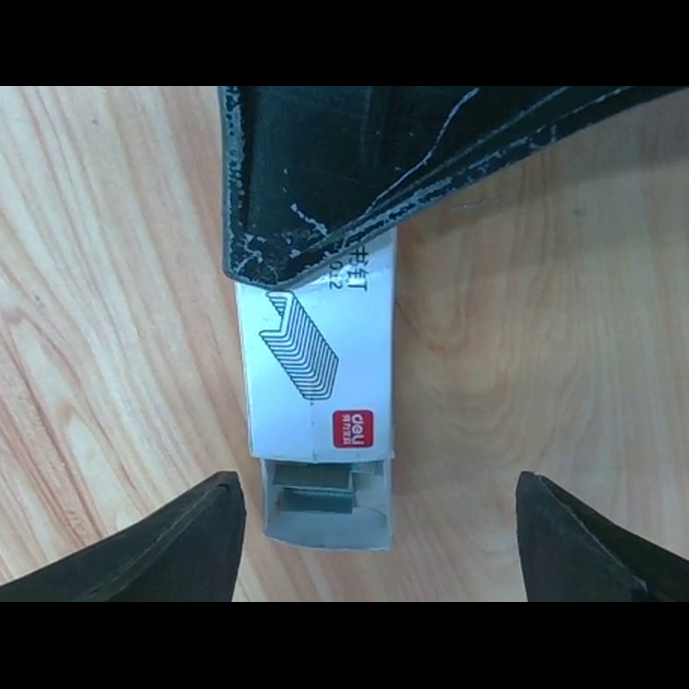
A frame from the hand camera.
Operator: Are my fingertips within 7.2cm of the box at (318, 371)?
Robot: Yes.
